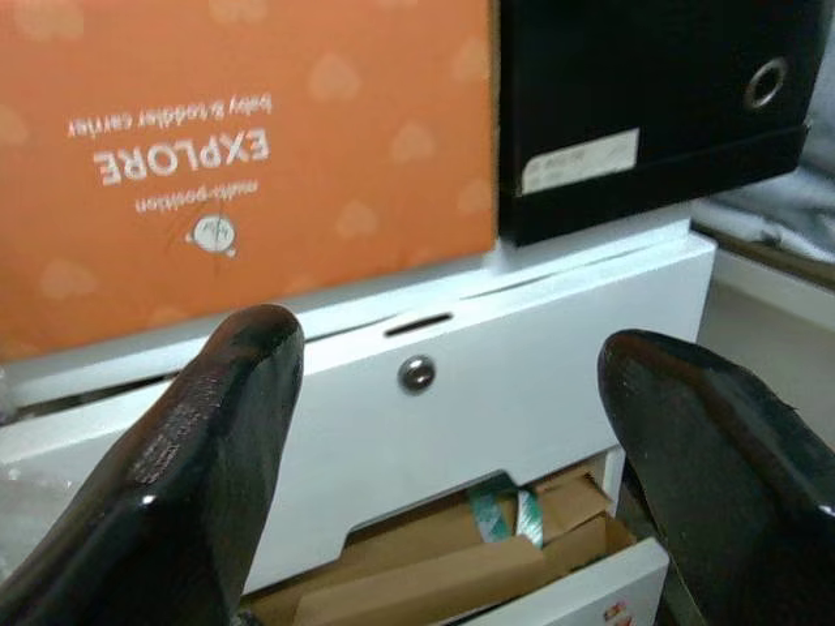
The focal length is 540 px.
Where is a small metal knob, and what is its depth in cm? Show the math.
Pixel: (418, 376)
Edges: (402, 388), (431, 359)
Apparent size = sqrt((431 - 402)**2 + (388 - 359)**2) = 41 px
Actual size ~ 2.4 cm
Distance = focal length * actual size / apparent size = 540 * 2.4 / 41 = 31.6 cm
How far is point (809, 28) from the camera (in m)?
0.299
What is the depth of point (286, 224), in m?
0.261
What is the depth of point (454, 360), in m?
0.313
